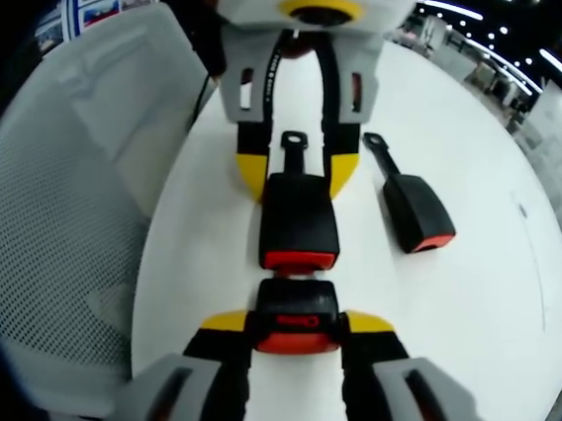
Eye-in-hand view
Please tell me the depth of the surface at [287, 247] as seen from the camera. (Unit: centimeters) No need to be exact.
12 centimeters
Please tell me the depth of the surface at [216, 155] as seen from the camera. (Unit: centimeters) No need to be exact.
20 centimeters
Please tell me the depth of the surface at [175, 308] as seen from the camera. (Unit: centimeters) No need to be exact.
12 centimeters
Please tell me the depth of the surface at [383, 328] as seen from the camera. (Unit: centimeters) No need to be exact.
8 centimeters
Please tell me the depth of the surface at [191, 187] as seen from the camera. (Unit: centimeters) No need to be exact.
18 centimeters
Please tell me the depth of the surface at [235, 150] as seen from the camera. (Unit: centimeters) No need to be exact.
21 centimeters
